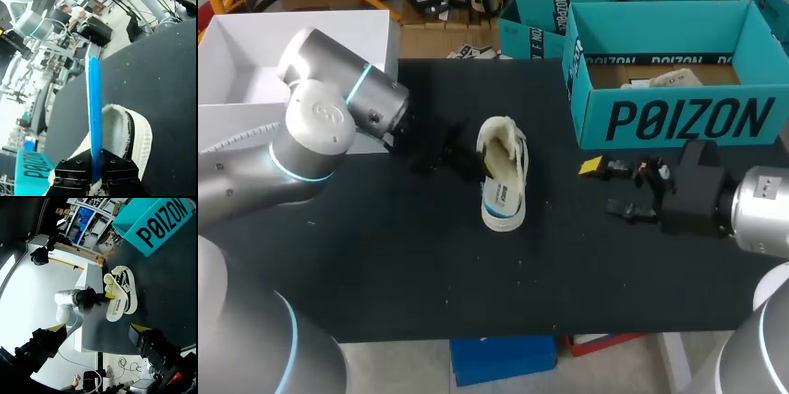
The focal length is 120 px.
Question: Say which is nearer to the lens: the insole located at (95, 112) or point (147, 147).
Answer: The insole located at (95, 112)

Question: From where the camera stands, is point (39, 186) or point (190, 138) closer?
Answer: Point (190, 138)

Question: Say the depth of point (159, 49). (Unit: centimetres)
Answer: 17 cm

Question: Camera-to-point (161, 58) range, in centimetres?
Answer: 17 cm

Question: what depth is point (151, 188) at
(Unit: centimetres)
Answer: 10 cm

